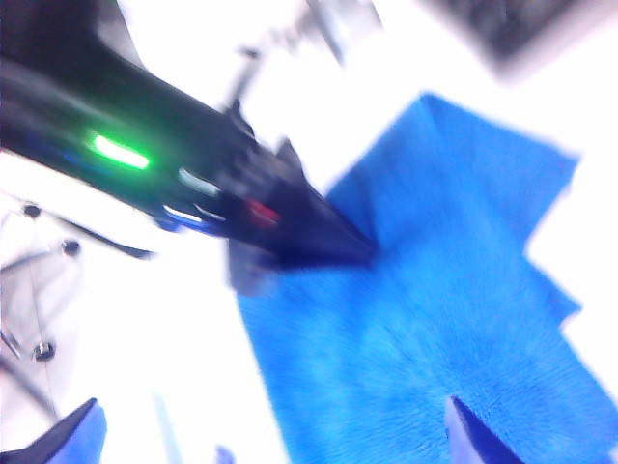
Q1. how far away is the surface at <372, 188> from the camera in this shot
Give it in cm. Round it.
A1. 26 cm.

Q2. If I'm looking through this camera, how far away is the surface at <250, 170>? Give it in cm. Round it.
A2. 18 cm.

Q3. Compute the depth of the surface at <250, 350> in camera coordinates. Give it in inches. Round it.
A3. 10 in.

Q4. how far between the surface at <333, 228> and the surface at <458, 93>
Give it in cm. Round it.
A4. 11 cm.

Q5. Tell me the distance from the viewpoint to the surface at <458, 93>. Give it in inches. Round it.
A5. 10 in.

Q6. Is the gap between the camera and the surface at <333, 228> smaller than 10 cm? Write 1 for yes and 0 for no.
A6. 0

